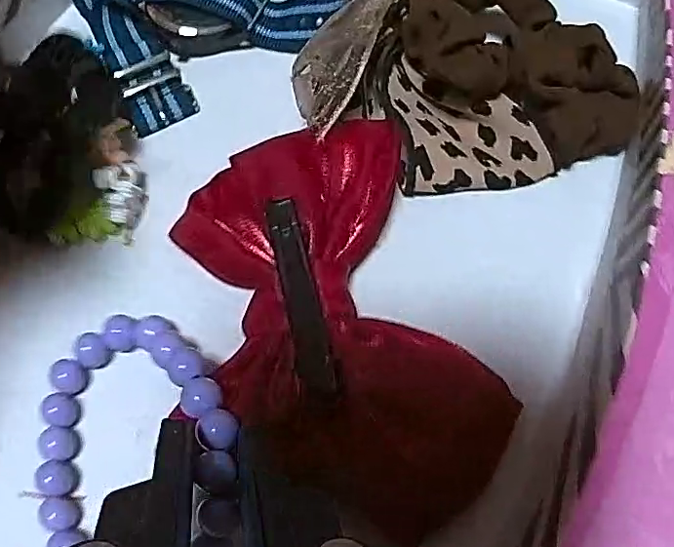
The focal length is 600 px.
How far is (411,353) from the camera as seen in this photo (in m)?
0.131

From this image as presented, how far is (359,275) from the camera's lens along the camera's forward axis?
0.517ft

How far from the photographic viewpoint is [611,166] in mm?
169

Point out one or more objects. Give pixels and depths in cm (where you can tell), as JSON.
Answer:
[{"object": "red bow", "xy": [352, 337], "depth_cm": 13.2}, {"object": "black scrunchie", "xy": [39, 180], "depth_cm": 15.7}, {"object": "brown scrunchie", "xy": [490, 54], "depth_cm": 16.2}, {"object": "purple bead bracelet", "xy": [64, 404]}]

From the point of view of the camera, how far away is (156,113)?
182mm

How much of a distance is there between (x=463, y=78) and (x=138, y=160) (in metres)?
0.101

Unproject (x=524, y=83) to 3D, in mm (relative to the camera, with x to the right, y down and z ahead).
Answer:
(55, -53, 161)

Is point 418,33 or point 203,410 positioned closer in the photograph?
point 203,410

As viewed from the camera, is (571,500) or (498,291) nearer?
(571,500)

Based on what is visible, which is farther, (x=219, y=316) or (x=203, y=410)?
(x=219, y=316)

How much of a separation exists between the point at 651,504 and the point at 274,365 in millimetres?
102

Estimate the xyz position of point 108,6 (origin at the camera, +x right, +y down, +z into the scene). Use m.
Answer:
(-0.081, -0.102, 0.198)

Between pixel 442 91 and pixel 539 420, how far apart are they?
93 mm

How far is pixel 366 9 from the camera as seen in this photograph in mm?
163

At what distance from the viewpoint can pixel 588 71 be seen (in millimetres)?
159

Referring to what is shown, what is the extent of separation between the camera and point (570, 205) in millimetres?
164

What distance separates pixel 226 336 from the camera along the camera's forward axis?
0.150m

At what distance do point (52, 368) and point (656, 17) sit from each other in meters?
0.215
